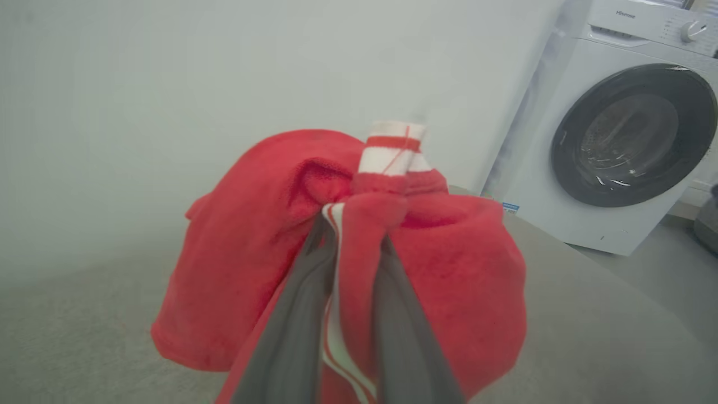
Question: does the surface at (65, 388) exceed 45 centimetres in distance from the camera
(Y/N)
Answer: N

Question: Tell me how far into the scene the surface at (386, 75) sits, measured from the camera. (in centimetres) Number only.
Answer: 61.2

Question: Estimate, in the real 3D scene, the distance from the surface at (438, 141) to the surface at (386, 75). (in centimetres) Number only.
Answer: 29.1

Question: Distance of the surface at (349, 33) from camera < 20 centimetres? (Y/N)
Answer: N

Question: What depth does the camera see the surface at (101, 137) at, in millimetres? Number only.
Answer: 387

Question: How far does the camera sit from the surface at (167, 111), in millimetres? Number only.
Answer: 419

